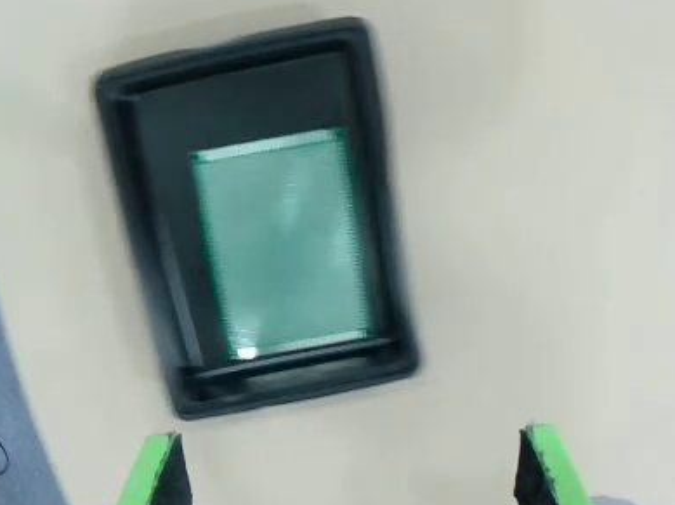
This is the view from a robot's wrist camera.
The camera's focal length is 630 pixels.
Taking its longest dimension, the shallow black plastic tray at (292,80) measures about 7 inches.
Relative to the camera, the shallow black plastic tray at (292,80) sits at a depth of 12 inches.
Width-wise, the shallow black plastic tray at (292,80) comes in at 5 inches.
